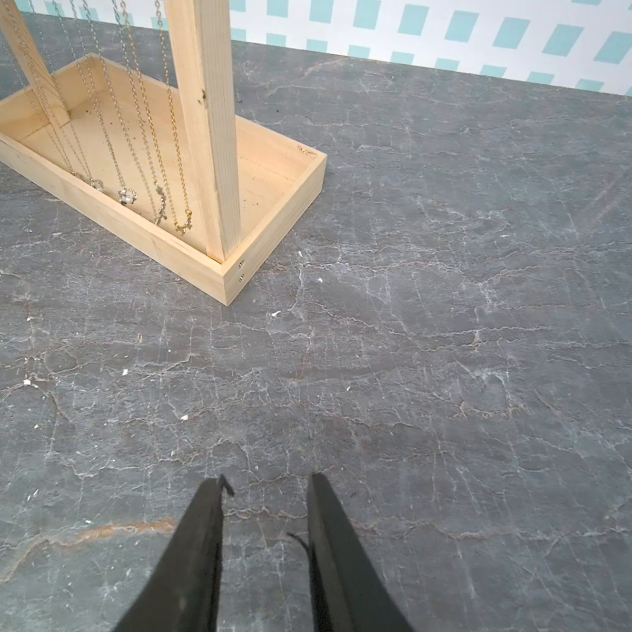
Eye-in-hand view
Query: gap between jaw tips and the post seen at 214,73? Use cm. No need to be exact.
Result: 17
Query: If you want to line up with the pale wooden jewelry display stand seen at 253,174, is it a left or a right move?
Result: left
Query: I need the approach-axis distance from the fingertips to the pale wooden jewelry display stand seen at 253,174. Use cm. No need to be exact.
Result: 31
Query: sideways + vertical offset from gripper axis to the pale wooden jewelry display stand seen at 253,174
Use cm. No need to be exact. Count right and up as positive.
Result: [-1, 4]
